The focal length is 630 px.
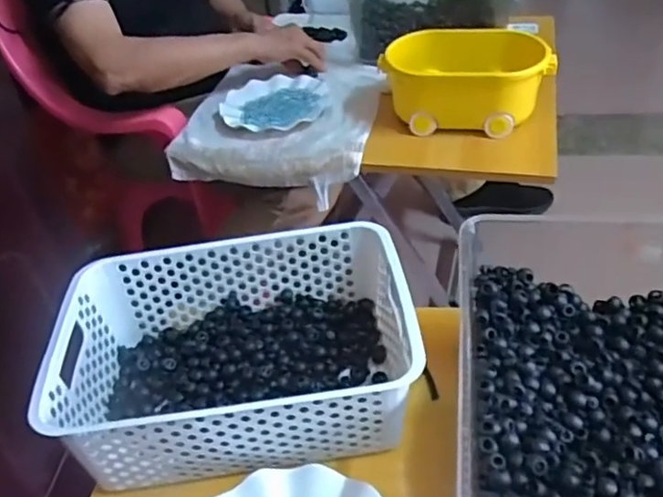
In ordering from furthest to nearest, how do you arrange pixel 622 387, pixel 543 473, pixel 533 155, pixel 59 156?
pixel 59 156
pixel 533 155
pixel 622 387
pixel 543 473

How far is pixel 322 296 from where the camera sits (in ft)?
2.18

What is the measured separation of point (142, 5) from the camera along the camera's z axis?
45.08 inches

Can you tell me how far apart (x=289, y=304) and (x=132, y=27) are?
0.71 m

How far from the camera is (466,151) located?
3.035 ft

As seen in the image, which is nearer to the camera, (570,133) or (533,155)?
(533,155)

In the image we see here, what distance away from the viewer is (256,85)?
109.7 cm

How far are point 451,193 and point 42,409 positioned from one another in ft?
3.73

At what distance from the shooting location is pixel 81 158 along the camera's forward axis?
157.7cm

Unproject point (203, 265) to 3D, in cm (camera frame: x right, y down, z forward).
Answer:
(-13.0, 1.8, 63.7)

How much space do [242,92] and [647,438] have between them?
0.84m

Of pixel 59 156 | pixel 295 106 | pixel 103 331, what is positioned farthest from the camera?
pixel 59 156

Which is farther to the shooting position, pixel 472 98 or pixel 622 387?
pixel 472 98

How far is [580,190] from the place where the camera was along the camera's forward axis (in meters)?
1.57

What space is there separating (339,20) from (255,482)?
1.07m

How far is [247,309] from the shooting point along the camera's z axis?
2.157ft

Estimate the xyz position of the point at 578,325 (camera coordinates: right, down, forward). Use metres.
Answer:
(0.221, 0.068, 0.561)

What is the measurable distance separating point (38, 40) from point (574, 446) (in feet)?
3.80

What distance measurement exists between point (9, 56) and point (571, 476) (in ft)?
3.65

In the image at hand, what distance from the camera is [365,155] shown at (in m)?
0.94

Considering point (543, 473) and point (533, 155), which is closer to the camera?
point (543, 473)

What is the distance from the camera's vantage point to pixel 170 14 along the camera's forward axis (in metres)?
1.21

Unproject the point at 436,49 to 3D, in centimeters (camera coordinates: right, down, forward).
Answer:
(16.7, -31.7, 99.6)
